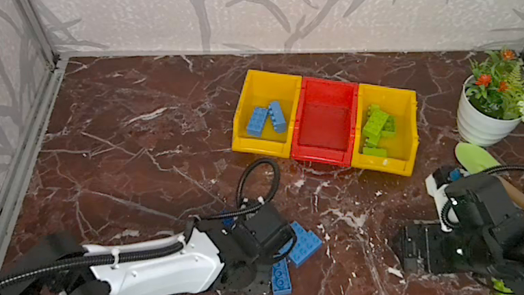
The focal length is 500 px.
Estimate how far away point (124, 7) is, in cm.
116.1
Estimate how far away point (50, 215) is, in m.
0.967
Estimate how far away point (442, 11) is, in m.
1.187
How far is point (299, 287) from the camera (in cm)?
87.8
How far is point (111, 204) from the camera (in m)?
0.982
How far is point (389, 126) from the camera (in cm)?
105.6
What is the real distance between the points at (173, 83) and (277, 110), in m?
0.267
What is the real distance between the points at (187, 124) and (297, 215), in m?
0.318
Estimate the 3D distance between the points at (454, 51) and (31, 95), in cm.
103.6
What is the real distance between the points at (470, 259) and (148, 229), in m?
0.572
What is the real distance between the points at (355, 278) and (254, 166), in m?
0.279
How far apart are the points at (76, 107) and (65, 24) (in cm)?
20.9
